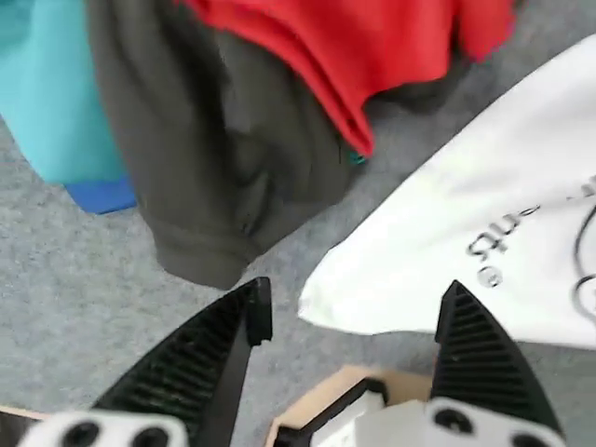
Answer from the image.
**Question:** If you measured from the camera, how much farther would the white shirt at (x=484, y=215) be than the red shirt at (x=372, y=46)?
a: 0.03 m b: 0.04 m c: 0.02 m
**Answer:** b

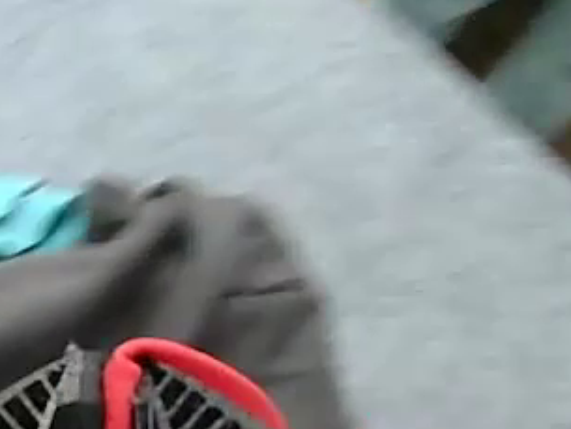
**Question:** If you measured from the camera, how much farther would the point at (x=285, y=214) be than the dark grey-brown shirt at (x=214, y=278)?
a: 0.07 m b: 0.05 m c: 0.12 m d: 0.20 m
**Answer:** a

